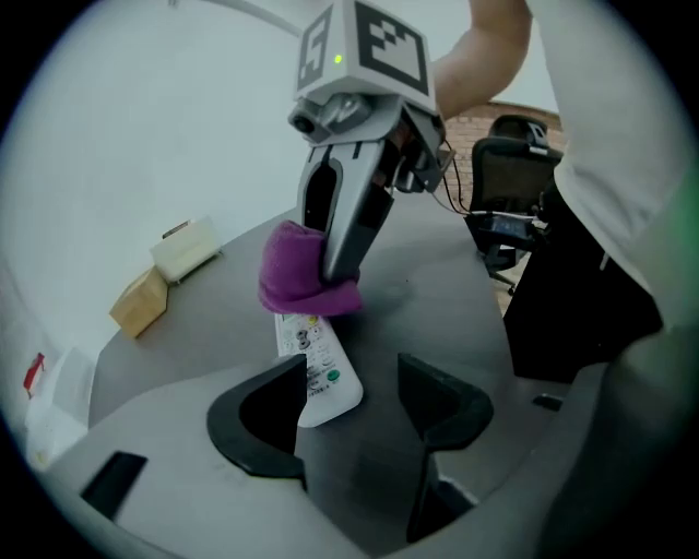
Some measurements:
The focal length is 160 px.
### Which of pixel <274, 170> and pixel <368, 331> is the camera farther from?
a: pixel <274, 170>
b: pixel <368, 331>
a

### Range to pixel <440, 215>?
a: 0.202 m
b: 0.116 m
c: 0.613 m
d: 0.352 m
d

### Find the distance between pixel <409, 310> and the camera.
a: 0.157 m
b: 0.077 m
a

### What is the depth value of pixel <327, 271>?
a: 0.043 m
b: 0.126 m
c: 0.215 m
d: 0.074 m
b

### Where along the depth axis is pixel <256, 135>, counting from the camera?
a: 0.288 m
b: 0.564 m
b

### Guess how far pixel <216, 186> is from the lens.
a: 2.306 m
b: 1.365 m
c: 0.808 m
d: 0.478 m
d

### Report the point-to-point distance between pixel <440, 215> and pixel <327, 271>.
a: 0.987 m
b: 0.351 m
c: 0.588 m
b

